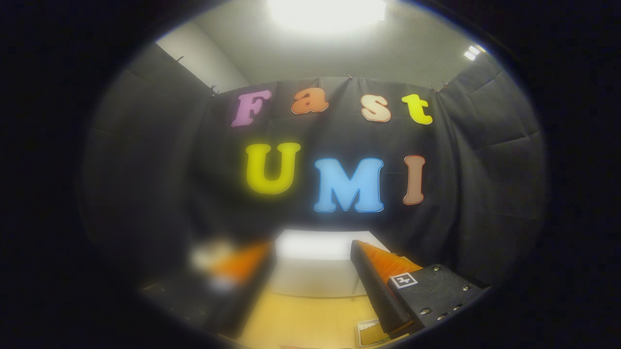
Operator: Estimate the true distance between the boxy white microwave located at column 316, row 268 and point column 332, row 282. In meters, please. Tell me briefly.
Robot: That's roughly 0.084 m.
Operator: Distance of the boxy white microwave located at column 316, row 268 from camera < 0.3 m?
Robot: No
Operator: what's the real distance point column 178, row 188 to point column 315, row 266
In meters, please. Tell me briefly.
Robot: Roughly 0.923 m.
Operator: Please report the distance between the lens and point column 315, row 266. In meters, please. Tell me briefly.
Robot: I'd say 0.413 m.
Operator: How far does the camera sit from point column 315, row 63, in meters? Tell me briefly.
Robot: The depth is 1.591 m.
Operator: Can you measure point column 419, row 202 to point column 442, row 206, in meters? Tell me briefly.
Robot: About 0.176 m apart.
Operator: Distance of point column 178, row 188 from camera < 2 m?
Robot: Yes
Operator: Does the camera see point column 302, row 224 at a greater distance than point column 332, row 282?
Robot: Yes
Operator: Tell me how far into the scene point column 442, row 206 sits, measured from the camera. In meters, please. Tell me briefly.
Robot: Its depth is about 0.691 m.
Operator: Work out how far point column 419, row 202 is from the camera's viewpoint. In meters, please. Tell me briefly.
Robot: Depth: 0.723 m.
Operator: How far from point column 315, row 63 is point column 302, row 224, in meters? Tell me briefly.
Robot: Straight line: 2.239 m.
